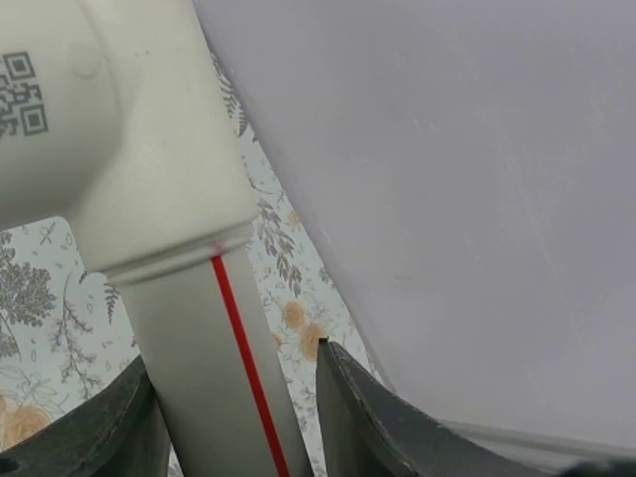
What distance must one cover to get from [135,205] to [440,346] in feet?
1.890

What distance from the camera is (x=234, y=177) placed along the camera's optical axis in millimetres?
104

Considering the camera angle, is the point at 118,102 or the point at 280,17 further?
the point at 280,17

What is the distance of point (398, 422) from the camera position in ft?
0.306

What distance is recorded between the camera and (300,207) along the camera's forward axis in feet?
2.082

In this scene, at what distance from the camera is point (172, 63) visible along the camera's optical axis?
96 millimetres

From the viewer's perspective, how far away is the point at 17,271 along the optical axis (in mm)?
437

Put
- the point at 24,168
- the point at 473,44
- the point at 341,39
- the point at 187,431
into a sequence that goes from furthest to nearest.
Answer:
the point at 341,39 > the point at 473,44 > the point at 187,431 > the point at 24,168

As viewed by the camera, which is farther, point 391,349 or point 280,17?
point 391,349

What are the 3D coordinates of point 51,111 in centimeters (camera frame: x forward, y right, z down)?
(8.1, -3.8, -1.8)

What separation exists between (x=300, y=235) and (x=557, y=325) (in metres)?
0.264

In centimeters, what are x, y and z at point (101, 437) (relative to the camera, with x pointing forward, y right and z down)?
(8.2, -3.2, 2.9)

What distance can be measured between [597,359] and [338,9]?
36.7 centimetres

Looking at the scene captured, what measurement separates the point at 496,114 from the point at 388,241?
178mm

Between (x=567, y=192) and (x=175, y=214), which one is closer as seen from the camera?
(x=175, y=214)

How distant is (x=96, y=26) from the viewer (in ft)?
0.294

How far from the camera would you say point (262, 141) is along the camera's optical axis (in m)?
0.615

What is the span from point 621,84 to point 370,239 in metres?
0.270

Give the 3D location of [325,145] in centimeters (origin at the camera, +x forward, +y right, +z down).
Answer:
(57.8, 0.6, -8.8)

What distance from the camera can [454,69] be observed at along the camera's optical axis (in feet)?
1.515

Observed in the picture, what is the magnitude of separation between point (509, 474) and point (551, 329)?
50.5 cm

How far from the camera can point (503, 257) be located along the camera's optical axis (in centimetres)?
52.7

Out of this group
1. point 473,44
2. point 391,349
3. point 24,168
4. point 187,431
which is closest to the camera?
point 24,168
